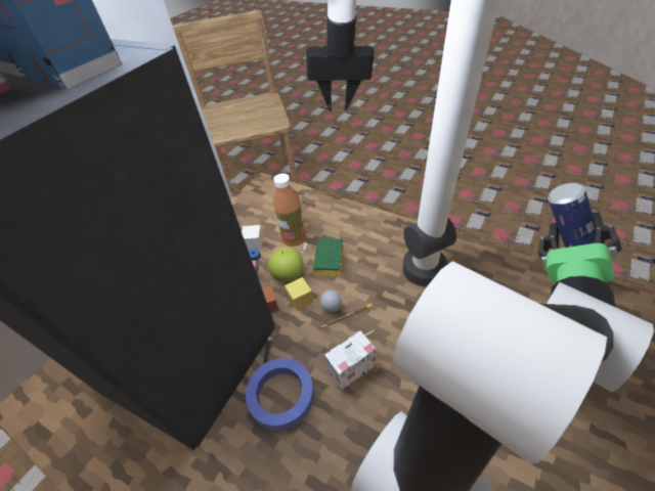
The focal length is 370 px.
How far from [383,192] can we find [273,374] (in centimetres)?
157.5

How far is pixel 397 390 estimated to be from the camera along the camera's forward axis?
60.9 cm

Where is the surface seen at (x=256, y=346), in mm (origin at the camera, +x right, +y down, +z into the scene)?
(-127, 180, 660)

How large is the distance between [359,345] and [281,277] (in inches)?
8.91

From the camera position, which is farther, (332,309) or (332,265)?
(332,265)

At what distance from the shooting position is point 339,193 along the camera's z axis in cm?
209.7

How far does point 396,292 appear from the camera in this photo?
743mm

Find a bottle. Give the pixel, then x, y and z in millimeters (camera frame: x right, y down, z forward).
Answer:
(289, 212), at (-81, -70, 780)

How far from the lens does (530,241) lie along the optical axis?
1.730 m

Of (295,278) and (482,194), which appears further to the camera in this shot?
(482,194)

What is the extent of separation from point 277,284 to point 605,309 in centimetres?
55.5

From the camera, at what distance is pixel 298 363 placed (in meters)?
0.630

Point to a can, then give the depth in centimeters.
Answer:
(572, 214), 59.0 centimeters

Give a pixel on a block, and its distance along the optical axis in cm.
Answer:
(253, 236), 83.2 cm

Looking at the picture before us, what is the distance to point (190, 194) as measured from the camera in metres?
0.416

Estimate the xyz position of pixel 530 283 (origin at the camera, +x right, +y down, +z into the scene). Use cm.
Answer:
(40.2, 7.6, 72.9)

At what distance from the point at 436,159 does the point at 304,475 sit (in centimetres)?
50.2

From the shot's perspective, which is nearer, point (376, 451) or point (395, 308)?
point (376, 451)

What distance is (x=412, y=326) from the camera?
0.248 metres

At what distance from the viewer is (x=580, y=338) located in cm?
22.0
